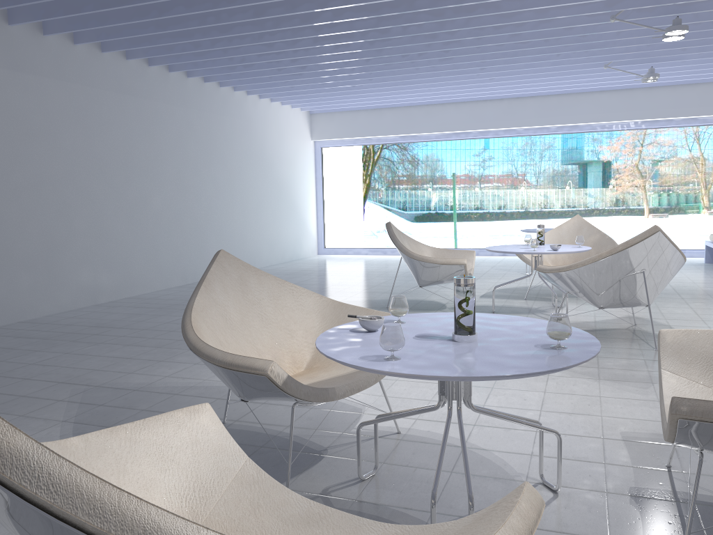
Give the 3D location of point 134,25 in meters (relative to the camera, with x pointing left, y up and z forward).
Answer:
(1.98, 2.15, 5.49)

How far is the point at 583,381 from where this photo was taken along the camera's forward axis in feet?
10.4

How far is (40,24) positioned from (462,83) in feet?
16.8

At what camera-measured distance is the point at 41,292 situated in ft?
17.8

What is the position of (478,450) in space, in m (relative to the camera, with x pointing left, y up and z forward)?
(-0.46, -0.69, 2.33)

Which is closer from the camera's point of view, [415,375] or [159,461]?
[159,461]

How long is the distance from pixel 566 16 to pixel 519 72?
252 centimetres

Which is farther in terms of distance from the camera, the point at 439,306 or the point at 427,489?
the point at 439,306

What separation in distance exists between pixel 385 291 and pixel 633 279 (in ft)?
9.61

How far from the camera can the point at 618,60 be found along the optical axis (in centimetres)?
732

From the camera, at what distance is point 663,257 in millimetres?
3811

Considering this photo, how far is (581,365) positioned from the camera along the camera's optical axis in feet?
11.3

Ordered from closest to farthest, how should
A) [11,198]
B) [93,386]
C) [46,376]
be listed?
[93,386]
[46,376]
[11,198]

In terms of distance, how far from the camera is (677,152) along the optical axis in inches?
408

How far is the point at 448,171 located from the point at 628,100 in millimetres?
3590

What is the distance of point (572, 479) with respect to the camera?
207 centimetres

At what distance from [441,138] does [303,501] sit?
30.3ft

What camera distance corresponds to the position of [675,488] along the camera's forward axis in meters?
1.99

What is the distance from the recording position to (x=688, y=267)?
7.86m

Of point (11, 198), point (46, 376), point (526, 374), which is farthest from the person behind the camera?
point (11, 198)

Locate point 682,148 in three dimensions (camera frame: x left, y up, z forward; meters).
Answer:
(-5.45, 1.98, 10.32)

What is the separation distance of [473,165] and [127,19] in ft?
25.0

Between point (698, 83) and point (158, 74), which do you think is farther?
point (698, 83)
